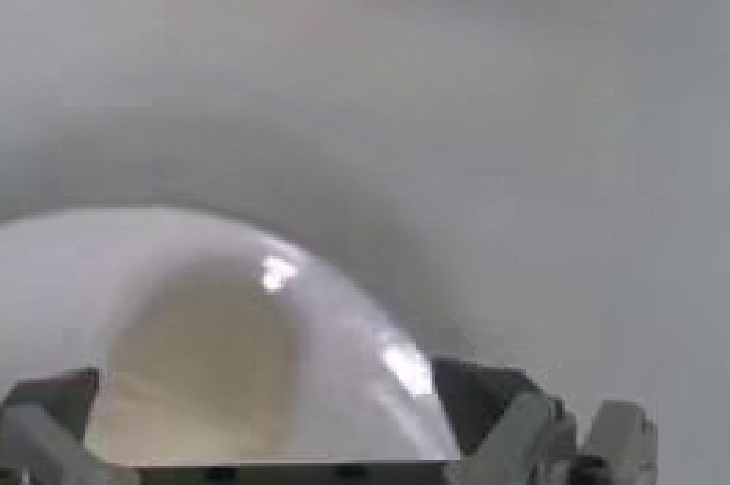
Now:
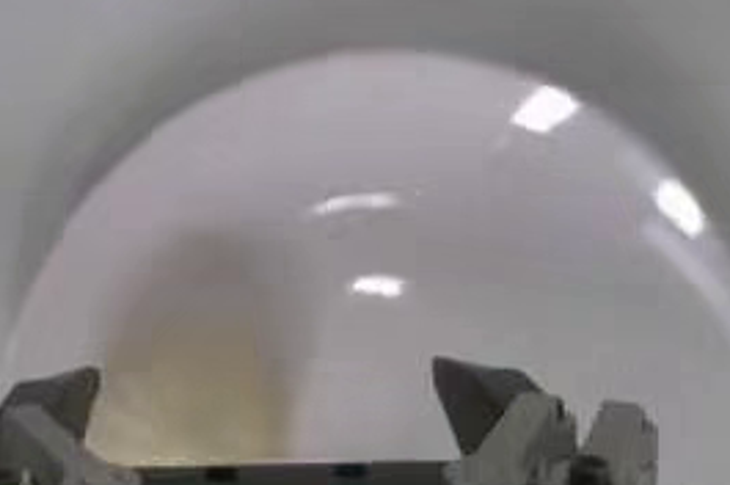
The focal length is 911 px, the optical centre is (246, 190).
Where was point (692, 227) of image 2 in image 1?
[415, 389]
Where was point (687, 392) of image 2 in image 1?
out of view
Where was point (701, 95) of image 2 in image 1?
[427, 261]
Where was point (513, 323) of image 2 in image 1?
hidden
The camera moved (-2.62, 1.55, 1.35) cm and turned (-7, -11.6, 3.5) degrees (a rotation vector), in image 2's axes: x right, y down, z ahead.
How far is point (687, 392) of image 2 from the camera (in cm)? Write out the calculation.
Match in image 1: out of view, so can't triangulate
Estimated depth: about 37.9 cm
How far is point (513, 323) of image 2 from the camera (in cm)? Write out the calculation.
Match in image 1: hidden, so can't triangulate
Estimated depth: about 38.5 cm
